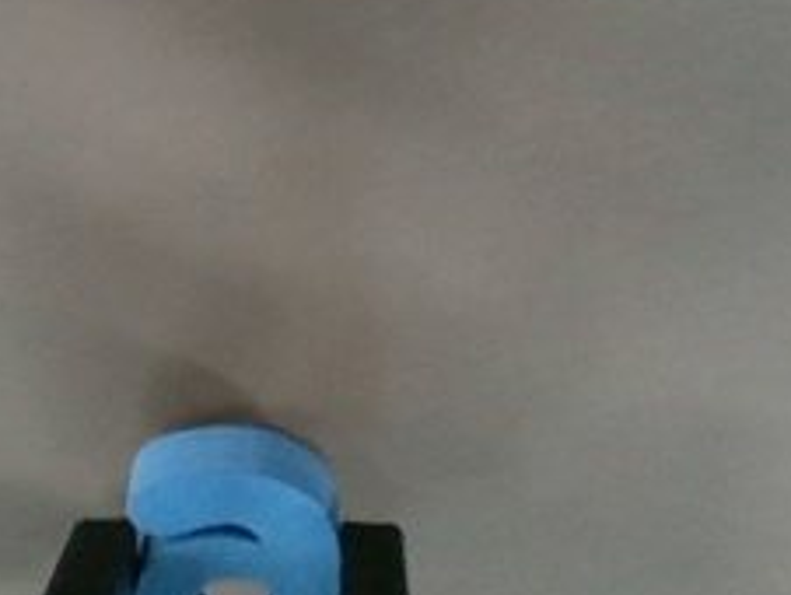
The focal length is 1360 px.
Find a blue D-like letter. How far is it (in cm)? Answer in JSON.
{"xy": [232, 565], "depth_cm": 15.0}
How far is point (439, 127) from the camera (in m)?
0.150
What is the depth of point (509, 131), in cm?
15.0
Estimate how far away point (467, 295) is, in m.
0.158
